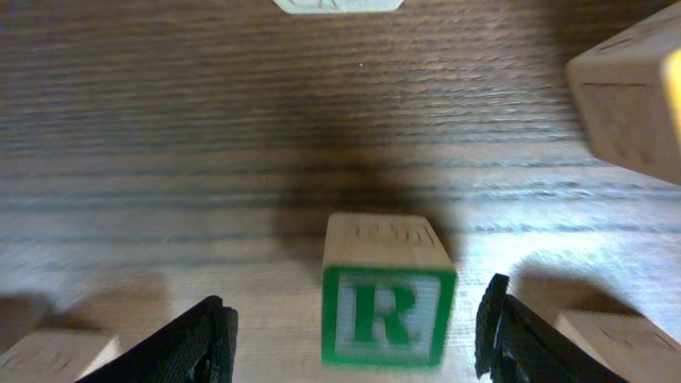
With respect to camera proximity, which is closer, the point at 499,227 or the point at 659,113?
the point at 659,113

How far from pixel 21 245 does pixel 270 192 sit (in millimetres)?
84

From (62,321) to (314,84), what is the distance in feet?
0.395

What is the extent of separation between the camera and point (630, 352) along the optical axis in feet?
0.323

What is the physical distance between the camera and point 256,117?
0.318ft

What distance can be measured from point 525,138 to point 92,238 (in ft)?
0.446

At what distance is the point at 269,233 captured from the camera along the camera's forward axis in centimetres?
10.8

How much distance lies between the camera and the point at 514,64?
0.300 ft

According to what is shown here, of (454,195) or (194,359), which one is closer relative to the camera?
(194,359)

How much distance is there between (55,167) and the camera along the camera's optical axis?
0.337ft

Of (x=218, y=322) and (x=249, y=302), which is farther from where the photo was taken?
(x=249, y=302)

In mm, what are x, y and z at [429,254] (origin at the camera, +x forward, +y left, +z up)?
(85, -23, -16)

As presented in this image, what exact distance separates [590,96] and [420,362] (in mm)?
79

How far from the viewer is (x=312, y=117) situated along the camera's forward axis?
0.097 meters

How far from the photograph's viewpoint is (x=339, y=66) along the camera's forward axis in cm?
9.2

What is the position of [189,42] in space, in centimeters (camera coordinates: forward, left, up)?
(9.1, 3.9, 3.9)

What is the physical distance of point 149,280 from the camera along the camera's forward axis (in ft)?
0.375

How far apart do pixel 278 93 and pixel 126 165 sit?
51mm

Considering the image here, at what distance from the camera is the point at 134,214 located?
0.107 metres

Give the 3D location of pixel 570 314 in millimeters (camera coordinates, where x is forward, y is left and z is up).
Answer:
(114, -78, -41)
